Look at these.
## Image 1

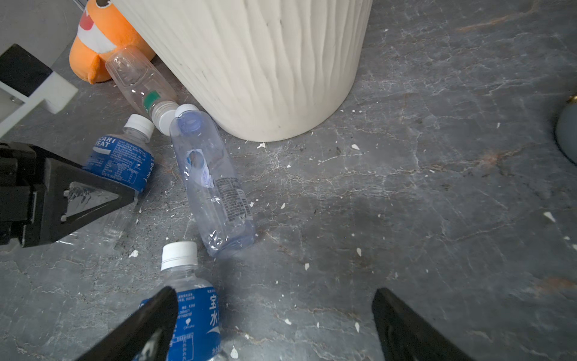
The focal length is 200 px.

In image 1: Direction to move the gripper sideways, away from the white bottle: right.
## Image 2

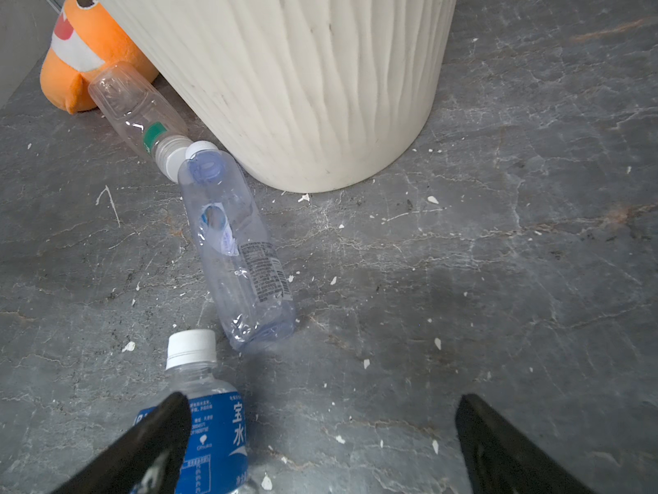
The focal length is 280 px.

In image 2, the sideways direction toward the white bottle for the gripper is left.
